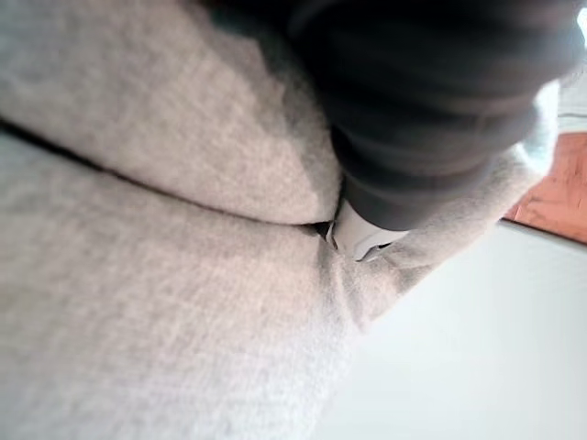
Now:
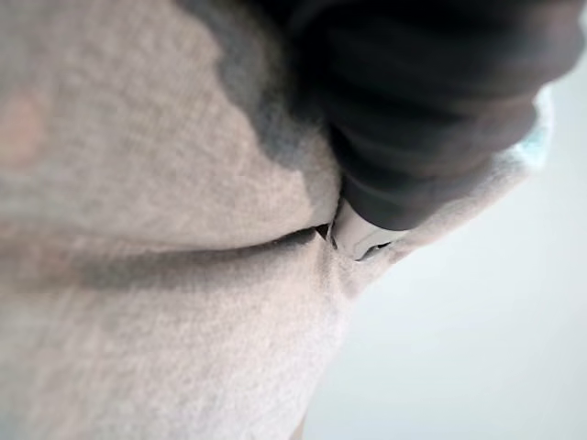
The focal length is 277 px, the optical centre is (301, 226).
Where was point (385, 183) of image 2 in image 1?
on the gripper
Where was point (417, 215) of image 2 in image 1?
on the gripper
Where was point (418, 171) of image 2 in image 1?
on the gripper
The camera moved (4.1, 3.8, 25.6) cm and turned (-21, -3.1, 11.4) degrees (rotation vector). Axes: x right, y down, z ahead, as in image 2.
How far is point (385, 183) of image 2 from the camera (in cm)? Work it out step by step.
Match in image 1: it moves with the camera, so can't triangulate
Depth by eye: about 6.8 cm
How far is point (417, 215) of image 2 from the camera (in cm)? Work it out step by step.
Match in image 1: it moves with the camera, so can't triangulate
Depth by eye: about 7.2 cm
